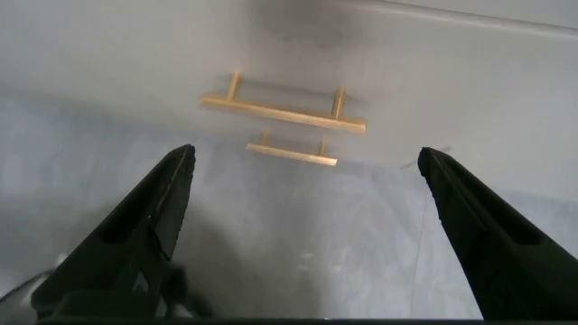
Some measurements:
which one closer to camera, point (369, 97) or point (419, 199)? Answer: point (369, 97)
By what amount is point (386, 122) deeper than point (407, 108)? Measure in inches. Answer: 1.8in
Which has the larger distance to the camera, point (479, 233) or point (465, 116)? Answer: point (465, 116)
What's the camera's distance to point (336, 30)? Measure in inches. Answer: 6.7in
